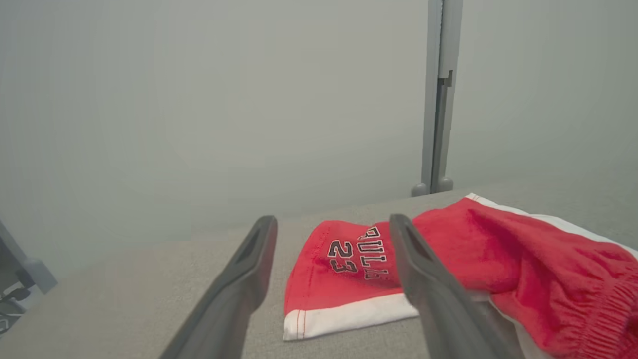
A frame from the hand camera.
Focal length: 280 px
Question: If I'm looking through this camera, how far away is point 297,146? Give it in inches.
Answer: Around 24.4 in.

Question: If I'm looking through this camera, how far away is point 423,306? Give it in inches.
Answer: Around 2.8 in.

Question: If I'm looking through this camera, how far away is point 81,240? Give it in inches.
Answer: Around 25.2 in.

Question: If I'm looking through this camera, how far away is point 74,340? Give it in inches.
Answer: Around 10.5 in.

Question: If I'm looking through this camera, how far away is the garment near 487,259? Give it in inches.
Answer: Around 8.5 in.

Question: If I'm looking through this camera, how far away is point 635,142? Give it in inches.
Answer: Around 27.9 in.

